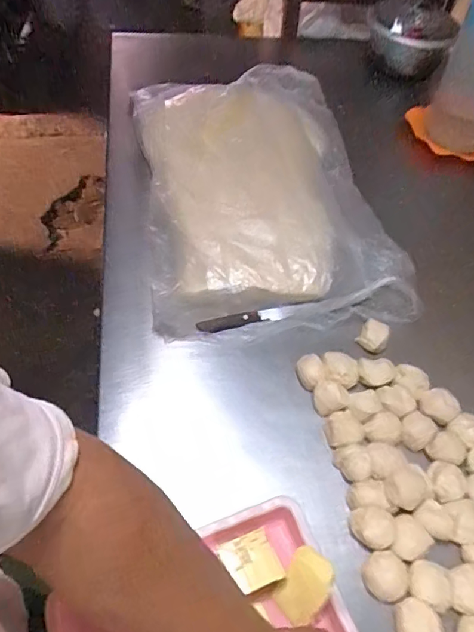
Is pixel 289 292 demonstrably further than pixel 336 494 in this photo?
Yes

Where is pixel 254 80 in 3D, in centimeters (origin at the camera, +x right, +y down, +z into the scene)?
(3.5, -46.5, 93.1)

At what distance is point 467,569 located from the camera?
51.7 centimetres

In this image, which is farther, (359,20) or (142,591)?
(359,20)

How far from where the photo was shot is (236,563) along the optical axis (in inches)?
19.04

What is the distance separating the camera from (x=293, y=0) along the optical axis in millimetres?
1205

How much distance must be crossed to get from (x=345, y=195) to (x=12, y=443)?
0.76 meters

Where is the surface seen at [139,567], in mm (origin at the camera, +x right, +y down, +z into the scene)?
(-61, 159, 297)

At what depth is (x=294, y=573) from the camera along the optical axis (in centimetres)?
49.2

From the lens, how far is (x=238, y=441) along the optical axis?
2.021 feet

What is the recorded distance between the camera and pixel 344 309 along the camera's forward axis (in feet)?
2.31

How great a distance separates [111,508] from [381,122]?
3.389 ft

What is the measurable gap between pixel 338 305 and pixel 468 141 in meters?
0.50

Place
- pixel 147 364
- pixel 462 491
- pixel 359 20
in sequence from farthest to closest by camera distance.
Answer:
pixel 359 20, pixel 147 364, pixel 462 491

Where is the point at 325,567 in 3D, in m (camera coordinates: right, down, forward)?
(0.092, 0.261, 0.489)

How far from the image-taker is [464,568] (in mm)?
519

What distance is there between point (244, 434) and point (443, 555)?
0.27m

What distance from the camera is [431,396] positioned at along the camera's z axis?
629mm

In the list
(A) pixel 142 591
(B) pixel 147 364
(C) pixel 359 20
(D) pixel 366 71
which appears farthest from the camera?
(C) pixel 359 20

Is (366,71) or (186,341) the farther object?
(366,71)

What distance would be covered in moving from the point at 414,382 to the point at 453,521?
0.18 meters

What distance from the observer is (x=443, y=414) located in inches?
24.45

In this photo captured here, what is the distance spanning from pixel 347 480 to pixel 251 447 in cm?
12.6
